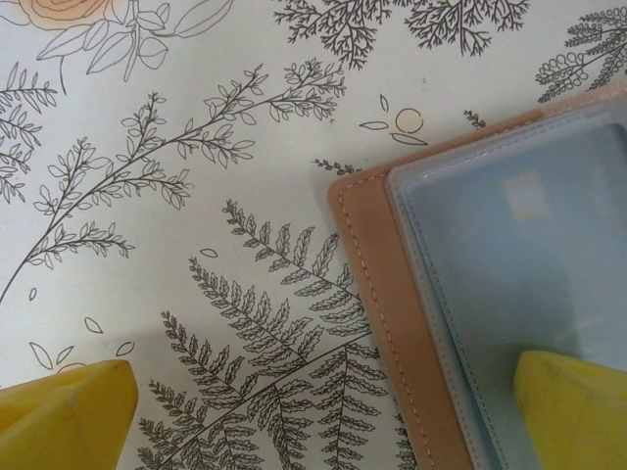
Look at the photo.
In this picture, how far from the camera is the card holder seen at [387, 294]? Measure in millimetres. 103 millimetres
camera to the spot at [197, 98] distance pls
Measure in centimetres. 11.2 centimetres
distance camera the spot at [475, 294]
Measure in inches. 3.9 inches
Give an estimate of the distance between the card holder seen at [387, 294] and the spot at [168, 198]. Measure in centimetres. 6.9 centimetres
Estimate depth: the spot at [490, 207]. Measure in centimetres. 10.0 centimetres
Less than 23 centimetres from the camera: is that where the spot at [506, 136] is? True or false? true
